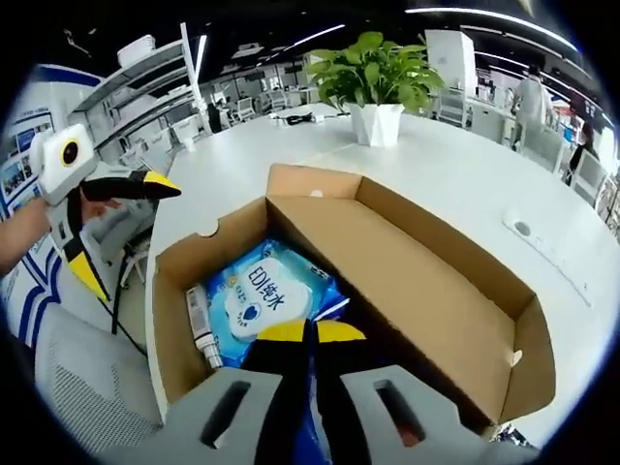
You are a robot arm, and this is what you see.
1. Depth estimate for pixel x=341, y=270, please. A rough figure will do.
14 cm.
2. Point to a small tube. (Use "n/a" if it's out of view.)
x=201, y=325
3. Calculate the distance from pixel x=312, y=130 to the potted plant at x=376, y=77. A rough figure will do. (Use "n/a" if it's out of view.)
44 cm.
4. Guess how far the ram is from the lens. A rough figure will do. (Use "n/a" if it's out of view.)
n/a
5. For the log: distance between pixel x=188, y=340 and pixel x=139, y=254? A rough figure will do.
196 cm.
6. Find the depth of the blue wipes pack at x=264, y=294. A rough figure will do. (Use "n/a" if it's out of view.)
16 cm.
